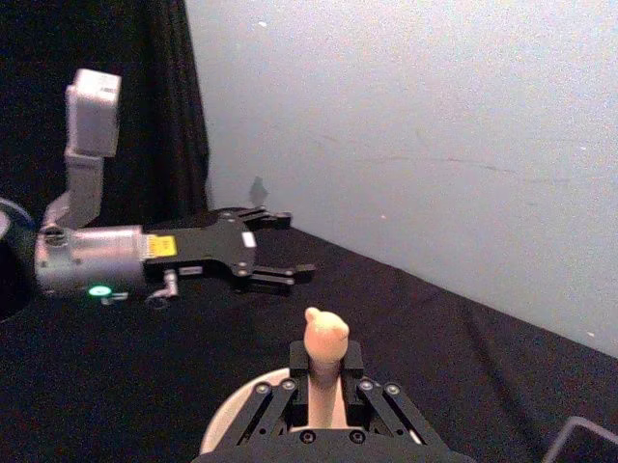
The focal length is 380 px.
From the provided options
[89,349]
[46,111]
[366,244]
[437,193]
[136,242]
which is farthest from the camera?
[46,111]

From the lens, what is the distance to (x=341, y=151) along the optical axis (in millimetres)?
621

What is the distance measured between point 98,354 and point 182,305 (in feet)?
0.384

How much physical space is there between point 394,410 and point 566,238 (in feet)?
1.256

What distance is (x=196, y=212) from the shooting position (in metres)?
0.995

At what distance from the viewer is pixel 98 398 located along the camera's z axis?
35.1 centimetres

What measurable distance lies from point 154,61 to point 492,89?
2.479ft

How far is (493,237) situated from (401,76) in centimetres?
24.2

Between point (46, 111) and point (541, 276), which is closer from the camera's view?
point (541, 276)

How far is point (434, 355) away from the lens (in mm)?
399

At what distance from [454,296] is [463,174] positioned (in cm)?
16.1

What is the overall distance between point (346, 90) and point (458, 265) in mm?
307

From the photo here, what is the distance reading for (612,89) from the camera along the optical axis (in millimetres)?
348

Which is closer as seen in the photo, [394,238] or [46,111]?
[394,238]

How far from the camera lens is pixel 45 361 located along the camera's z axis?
39.9 centimetres

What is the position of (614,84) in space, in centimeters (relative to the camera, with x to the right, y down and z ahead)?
(28.2, -13.5, 34.6)

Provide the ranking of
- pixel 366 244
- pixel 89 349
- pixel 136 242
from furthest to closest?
pixel 366 244, pixel 89 349, pixel 136 242

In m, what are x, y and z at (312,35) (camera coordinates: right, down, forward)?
(0.009, -0.312, 0.600)

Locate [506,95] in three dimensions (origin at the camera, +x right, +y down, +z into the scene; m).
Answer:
(0.220, -0.150, 0.416)

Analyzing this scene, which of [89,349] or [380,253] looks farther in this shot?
[380,253]

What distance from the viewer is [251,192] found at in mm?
856

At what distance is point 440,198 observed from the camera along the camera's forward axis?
1.668ft

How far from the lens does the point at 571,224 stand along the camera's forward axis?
40.1 cm
